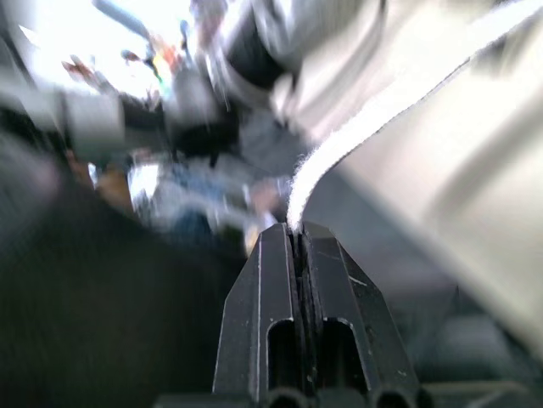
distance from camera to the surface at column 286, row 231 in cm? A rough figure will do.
9 cm.

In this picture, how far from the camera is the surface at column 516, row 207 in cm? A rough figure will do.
16 cm.

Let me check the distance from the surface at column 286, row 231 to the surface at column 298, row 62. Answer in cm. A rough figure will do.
23 cm.

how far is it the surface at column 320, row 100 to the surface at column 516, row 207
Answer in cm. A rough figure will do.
21 cm.

